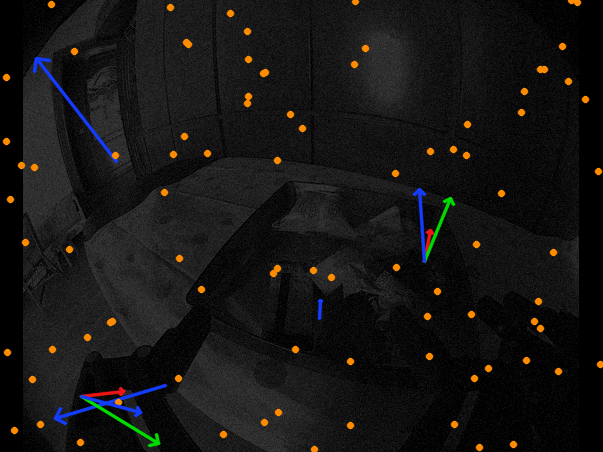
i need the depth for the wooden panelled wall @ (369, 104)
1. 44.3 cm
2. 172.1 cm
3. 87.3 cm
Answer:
1.
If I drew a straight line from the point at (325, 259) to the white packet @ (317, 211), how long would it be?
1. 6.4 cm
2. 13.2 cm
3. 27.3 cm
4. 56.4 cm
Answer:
1.
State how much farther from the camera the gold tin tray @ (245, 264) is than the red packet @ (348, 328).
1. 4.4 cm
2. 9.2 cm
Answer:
2.
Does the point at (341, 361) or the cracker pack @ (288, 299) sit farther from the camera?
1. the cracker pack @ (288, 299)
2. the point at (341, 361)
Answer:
1.
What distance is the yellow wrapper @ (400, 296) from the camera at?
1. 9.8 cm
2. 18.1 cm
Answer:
2.
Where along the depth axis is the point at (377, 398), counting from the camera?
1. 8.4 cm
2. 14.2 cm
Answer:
2.
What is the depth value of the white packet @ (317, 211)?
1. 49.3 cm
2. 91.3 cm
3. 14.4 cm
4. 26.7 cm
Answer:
4.
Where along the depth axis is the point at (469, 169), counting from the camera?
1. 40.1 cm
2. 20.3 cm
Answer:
1.
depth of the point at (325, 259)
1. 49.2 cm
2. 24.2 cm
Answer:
2.
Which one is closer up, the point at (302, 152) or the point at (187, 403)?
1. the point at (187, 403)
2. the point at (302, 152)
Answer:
1.
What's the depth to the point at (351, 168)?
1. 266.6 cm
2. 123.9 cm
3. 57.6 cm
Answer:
3.
